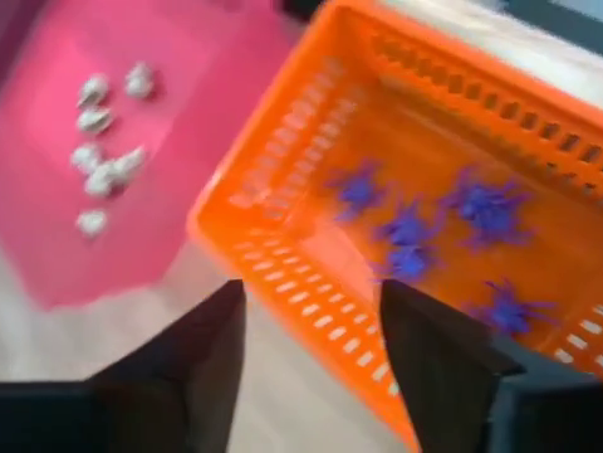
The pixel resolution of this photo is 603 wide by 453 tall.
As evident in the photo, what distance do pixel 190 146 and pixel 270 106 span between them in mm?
46

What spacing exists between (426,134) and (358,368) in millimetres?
108

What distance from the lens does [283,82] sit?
0.161 metres

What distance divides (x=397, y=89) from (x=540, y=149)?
2.58 inches

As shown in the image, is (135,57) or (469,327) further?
(135,57)

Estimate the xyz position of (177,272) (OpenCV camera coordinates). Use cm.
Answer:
(-7.4, 2.7, 24.0)

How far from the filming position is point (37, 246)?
0.225m

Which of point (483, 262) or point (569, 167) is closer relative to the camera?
point (569, 167)

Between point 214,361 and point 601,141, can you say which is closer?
point 214,361

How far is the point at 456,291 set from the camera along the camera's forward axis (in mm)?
179

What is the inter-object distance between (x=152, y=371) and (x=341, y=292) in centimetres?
13.5

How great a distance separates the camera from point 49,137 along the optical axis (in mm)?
294

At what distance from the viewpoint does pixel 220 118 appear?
18.8 centimetres

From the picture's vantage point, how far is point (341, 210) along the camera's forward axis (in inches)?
7.94

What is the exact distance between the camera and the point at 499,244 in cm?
17.5

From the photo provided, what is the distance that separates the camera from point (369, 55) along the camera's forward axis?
17.3 centimetres

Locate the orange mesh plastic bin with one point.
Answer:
[285,144]

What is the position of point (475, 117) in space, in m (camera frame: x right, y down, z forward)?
(0.067, -0.042, 0.161)
